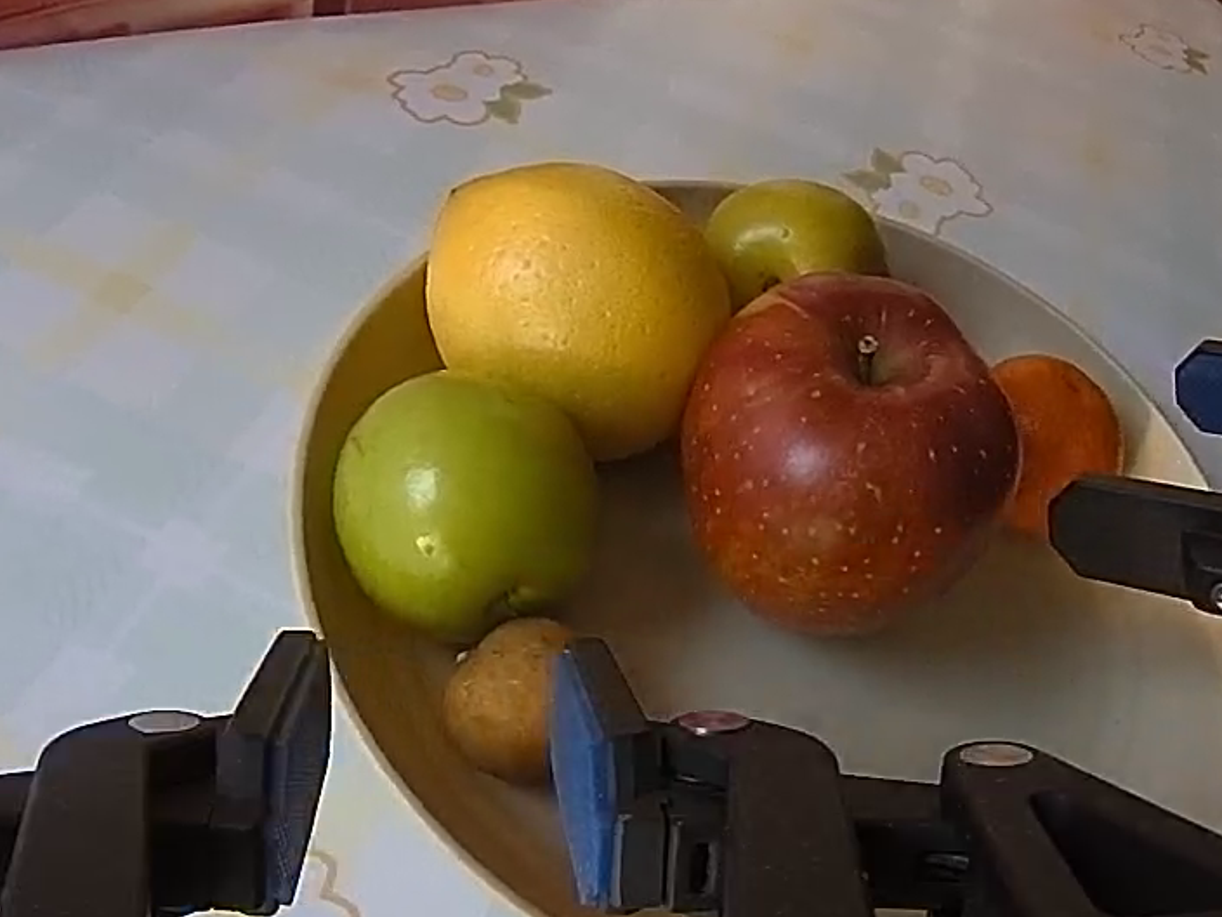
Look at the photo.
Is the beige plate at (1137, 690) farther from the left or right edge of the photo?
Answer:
left
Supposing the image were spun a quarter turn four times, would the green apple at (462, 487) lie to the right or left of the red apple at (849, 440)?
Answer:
left
